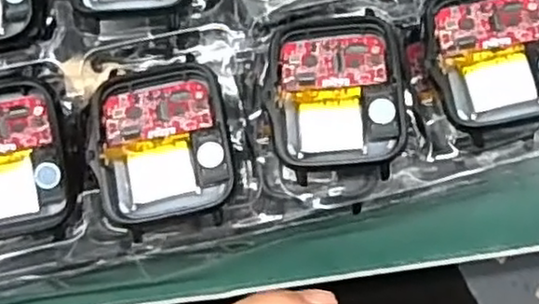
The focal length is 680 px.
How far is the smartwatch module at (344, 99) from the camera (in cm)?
19.4
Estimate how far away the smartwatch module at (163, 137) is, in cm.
19.3
